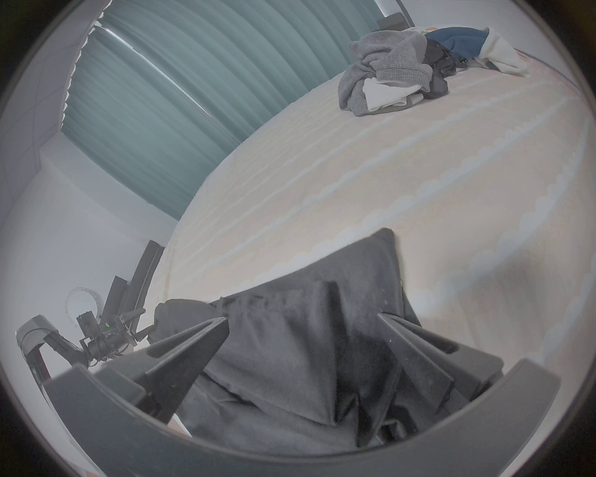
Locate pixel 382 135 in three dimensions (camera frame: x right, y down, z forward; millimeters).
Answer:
(120, -145, 187)

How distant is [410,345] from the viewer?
52 millimetres

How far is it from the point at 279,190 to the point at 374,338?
248mm

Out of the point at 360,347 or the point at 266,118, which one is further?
the point at 266,118

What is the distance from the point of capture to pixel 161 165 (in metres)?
1.489

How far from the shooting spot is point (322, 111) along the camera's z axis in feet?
1.267

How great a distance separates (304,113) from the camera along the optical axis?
1.630 feet

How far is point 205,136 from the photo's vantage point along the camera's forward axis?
132.3 cm

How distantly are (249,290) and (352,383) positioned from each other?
14.1 centimetres

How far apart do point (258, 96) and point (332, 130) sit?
1367mm

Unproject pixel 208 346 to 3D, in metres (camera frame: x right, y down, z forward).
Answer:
(-0.046, 0.056, 0.068)

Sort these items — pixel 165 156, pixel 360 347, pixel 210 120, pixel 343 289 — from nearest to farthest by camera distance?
1. pixel 360 347
2. pixel 343 289
3. pixel 210 120
4. pixel 165 156

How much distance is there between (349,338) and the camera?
0.098 meters

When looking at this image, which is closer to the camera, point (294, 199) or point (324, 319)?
point (324, 319)

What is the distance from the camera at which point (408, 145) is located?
0.497 feet

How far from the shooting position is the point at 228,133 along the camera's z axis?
1.339 metres

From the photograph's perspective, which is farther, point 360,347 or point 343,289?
point 343,289

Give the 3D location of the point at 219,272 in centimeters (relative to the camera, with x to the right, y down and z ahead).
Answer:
(-13.3, 5.8, 25.7)

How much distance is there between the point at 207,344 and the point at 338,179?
0.206m

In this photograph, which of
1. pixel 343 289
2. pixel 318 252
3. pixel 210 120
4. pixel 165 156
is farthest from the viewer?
pixel 165 156

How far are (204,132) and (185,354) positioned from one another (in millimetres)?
1886

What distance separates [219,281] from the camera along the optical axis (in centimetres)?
24.5

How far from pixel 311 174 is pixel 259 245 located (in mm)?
131
